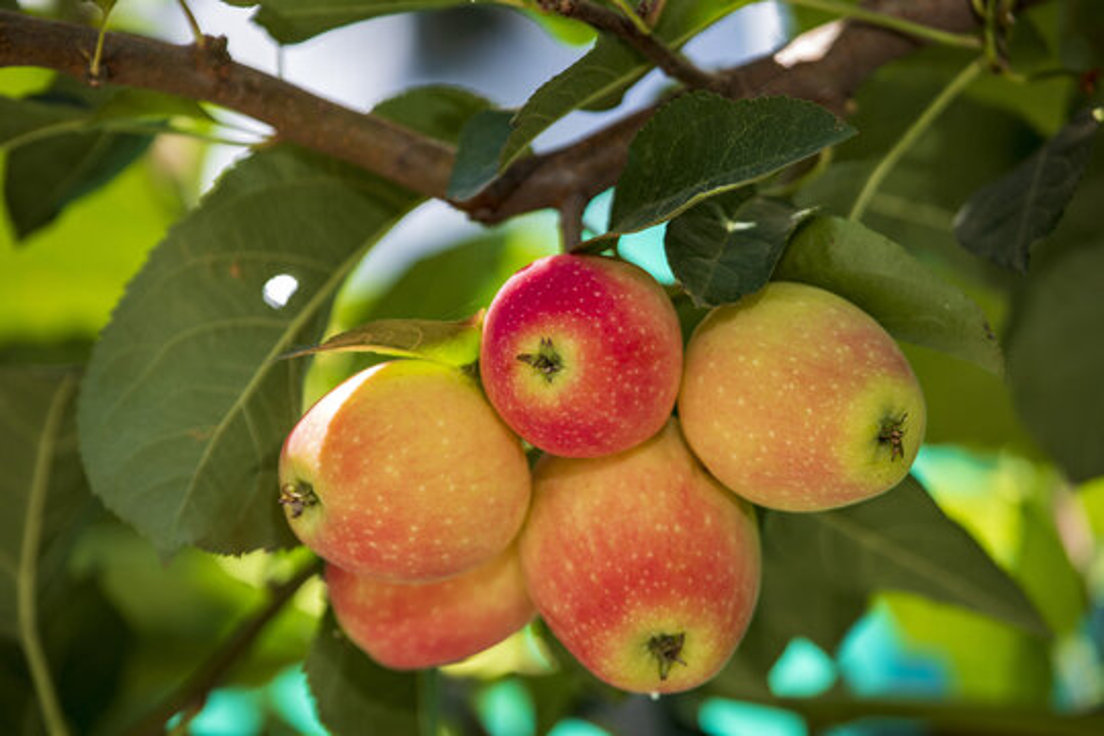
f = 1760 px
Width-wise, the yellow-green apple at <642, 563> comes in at 41 mm.
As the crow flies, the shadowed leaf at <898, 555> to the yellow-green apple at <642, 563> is 82 mm.
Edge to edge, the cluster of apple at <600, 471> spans 99 mm.
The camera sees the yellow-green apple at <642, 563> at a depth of 278 mm.
